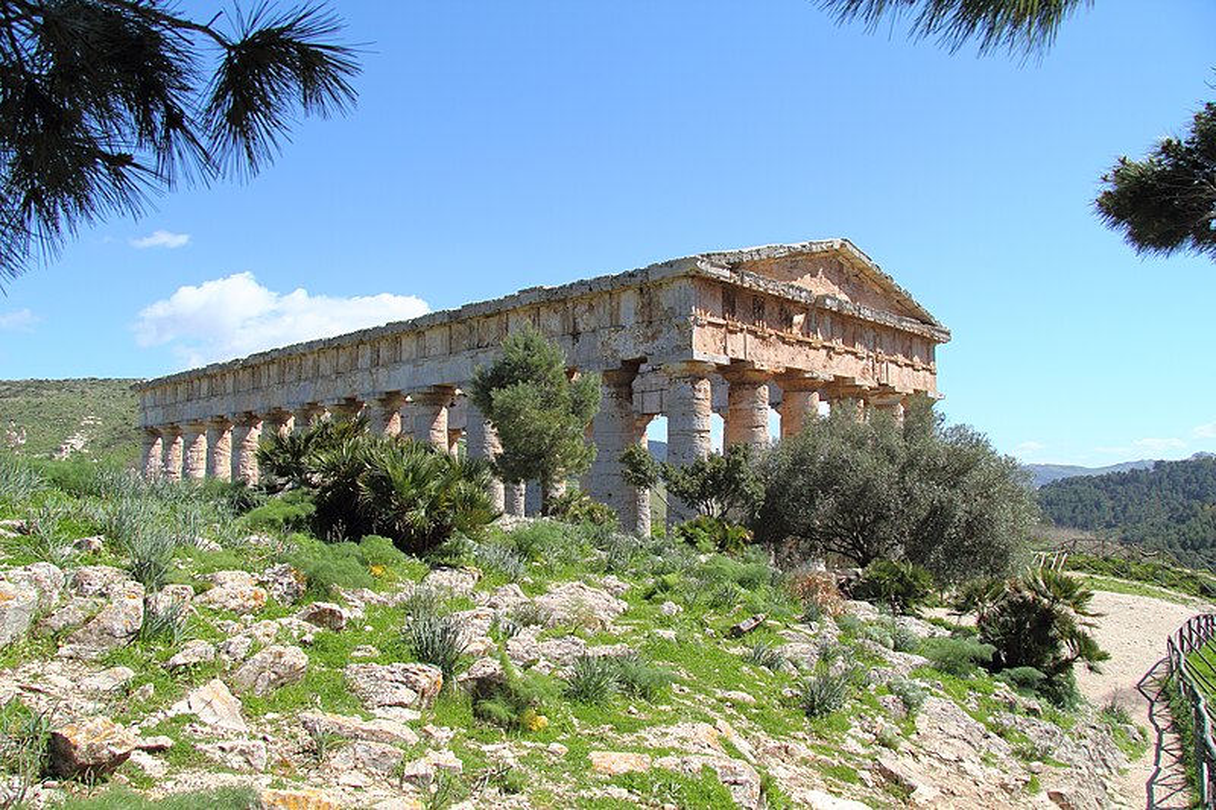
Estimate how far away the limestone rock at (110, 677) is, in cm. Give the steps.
Edges: (81, 688), (134, 672)
True size ≈ 31.9 cm
Size in the image = √((134 − 81)² + (688 − 672)²) = 55 px
Focal length ≈ 950 px
Distance = focal length × true size / size in the image = 950 × 31.9 / 55 = 551.0 cm
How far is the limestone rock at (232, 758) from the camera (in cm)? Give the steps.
Edges: (195, 748), (268, 755)
True size ≈ 38.4 cm
Size in the image = √((268 − 195)² + (755 − 748)²) = 73 px
Distance = focal length × true size / size in the image = 950 × 38.4 / 73 = 499.7 cm
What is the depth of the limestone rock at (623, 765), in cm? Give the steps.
Edges: (587, 757), (651, 761)
True size ≈ 39.8 cm
Size in the image = √((651 − 587)² + (761 − 757)²) = 64 px
Distance = focal length × true size / size in the image = 950 × 39.8 / 64 = 590.8 cm
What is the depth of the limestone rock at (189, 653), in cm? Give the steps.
Edges: (163, 665), (215, 649)
True size ≈ 34.5 cm
Size in the image = √((215 − 163)² + (665 − 649)²) = 54 px
Distance = focal length × true size / size in the image = 950 × 34.5 / 54 = 606.9 cm
